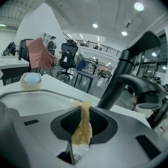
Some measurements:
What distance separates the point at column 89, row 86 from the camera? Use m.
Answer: 1.102 metres
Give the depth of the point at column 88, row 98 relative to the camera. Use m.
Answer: 0.174 metres
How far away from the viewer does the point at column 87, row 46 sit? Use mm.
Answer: 4548 millimetres
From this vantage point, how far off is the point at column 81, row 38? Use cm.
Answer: 423.0 centimetres
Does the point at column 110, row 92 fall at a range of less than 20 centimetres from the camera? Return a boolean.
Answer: true
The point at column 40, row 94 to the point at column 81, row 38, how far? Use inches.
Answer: 254.4 inches
